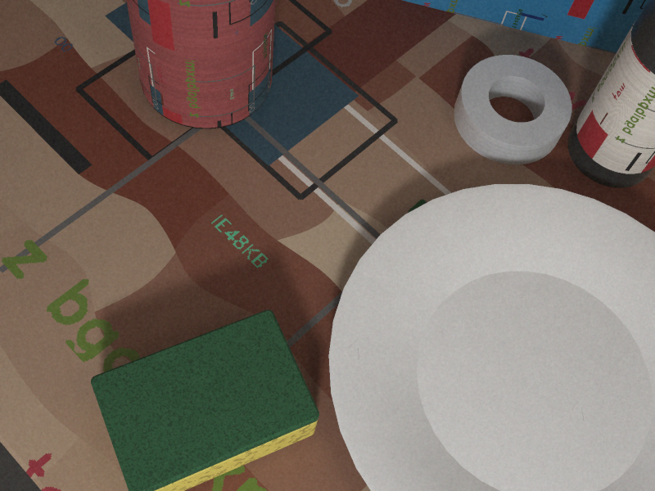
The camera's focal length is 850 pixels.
Question: Tell me how far into the scene the sponge located at [205, 405] sits, measured from the camera. I need it in mm.
Answer: Roughly 369 mm

Question: Depth reading at pixel [288, 174], in mm?
Answer: Roughly 462 mm

Question: Range to pixel [630, 422], in mm?
Answer: Roughly 410 mm

Question: Give me the depth of pixel [11, 225]. I need it in mm.
Answer: Roughly 433 mm

Question: Where along the depth axis is pixel [397, 475], counting from the camera, in mm?
Answer: Roughly 378 mm

Question: Does pixel [84, 119] lie farther from the camera than pixel [275, 385]? (yes/no)
Answer: Yes

Question: What's the camera's distance to pixel [511, 398], in mm?
Answer: Roughly 411 mm

